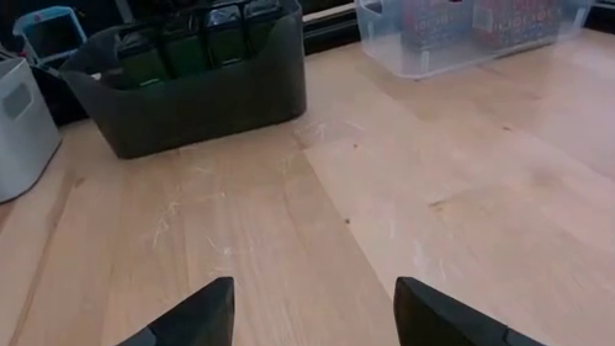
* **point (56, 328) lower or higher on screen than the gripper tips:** lower
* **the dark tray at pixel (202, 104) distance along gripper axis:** 239 mm
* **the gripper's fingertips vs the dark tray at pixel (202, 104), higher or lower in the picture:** lower
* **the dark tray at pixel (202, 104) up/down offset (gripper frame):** up 34 mm
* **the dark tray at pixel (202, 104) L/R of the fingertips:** left
